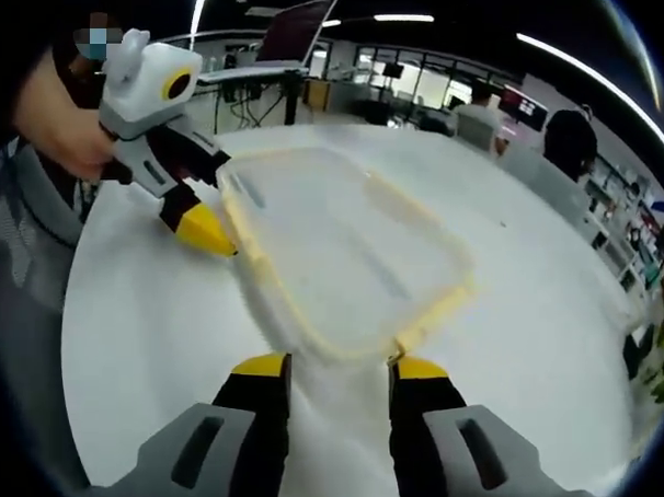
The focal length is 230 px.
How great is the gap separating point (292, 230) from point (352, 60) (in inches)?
226.22

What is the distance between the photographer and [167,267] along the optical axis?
0.161 meters

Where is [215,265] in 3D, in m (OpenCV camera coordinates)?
(-0.095, 0.013, 0.172)

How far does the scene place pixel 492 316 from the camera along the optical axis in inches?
6.76

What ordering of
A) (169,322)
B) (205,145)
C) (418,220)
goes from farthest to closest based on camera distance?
(418,220), (205,145), (169,322)

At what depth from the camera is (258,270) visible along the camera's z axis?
169mm

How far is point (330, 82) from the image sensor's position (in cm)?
396.9

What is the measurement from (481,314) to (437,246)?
0.087 metres

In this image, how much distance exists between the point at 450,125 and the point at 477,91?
0.486 metres

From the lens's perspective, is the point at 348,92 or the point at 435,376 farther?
the point at 348,92

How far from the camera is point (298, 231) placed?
212 millimetres

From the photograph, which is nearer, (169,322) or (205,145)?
(169,322)

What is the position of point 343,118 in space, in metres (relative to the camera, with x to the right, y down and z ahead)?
(0.215, -2.556, 4.059)

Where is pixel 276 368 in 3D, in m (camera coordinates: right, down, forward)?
(-0.024, 0.052, 0.090)

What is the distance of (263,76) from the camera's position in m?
0.408

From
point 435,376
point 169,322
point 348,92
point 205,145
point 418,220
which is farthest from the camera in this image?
point 348,92

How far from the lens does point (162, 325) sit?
0.125 m

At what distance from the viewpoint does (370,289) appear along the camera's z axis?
0.174m

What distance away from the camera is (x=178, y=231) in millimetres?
135

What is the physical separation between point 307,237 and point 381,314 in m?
0.095

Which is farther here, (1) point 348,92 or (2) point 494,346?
(1) point 348,92

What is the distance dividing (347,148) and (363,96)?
16.202ft

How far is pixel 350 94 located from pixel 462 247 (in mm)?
5139
